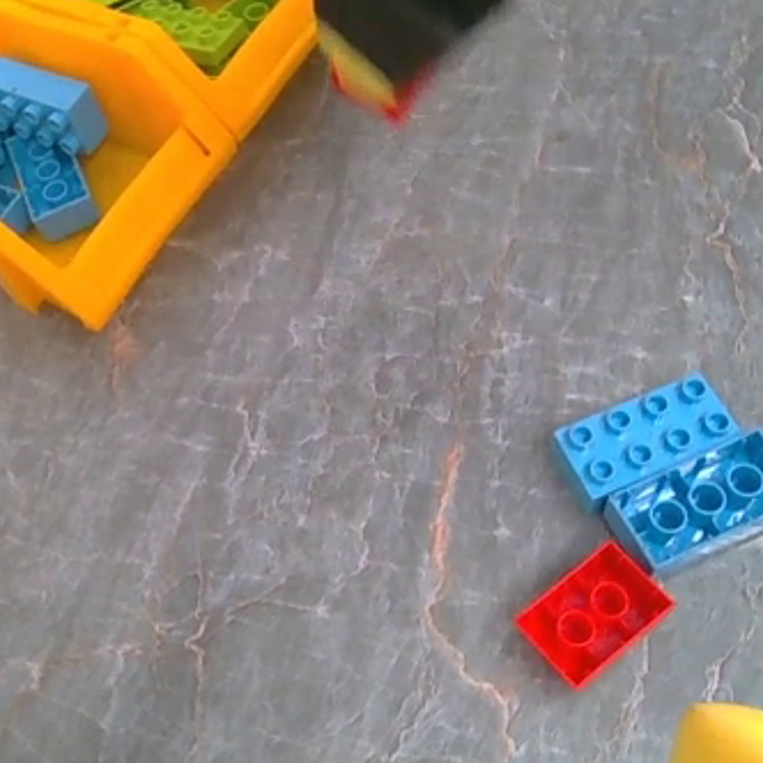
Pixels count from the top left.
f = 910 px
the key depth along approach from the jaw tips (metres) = No key visible.
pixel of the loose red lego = (594, 612)
